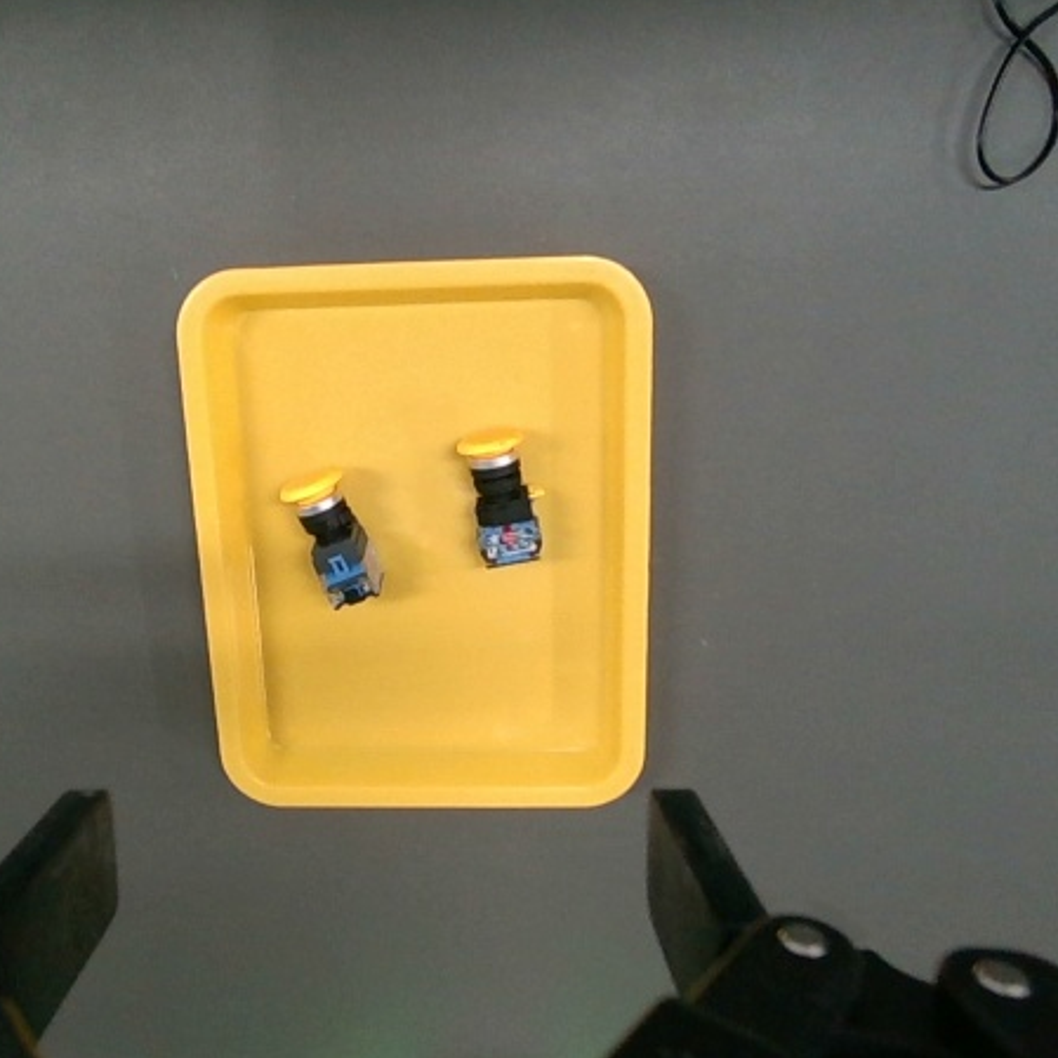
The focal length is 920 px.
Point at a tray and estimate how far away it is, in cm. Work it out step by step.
Pixel: (477, 686)
Opposite edges: (414, 262), (414, 804)
Apparent span = 804 − 262 = 542 px
Actual span ≈ 33.4 cm
Depth = focal length × actual span / apparent span = 920 × 33.4 / 542 = 56.7 cm
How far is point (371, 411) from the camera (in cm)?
54.7
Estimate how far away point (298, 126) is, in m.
0.511
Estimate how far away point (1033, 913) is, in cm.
59.7
